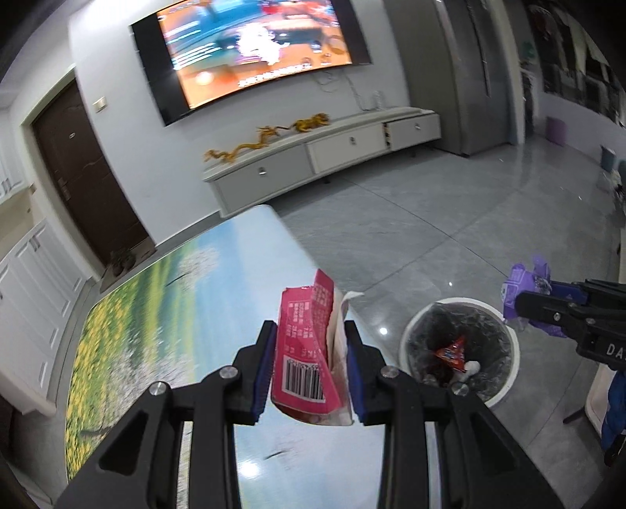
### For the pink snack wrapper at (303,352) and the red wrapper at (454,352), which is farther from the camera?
red wrapper

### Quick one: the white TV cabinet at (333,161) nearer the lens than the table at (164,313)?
No.

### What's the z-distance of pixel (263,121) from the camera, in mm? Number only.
1377

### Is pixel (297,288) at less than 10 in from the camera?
Yes.

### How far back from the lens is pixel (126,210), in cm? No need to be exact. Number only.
175

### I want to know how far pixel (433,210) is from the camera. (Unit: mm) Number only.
1105

